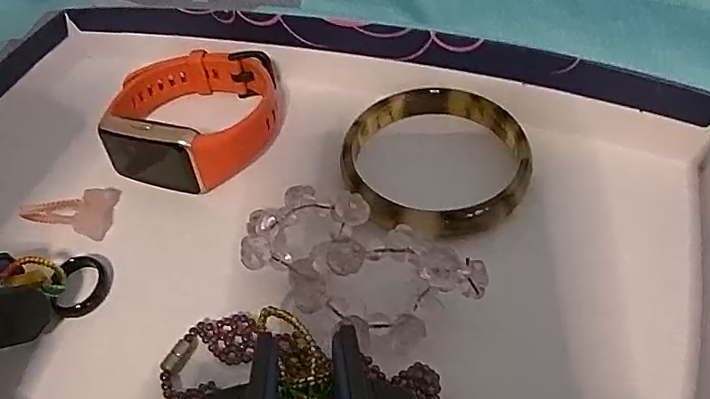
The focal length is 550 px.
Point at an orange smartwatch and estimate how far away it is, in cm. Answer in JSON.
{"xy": [146, 150], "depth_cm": 17.6}
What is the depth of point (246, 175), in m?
0.185
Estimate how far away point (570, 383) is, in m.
0.120
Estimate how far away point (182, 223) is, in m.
0.176
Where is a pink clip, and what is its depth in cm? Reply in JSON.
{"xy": [86, 214], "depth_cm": 18.2}
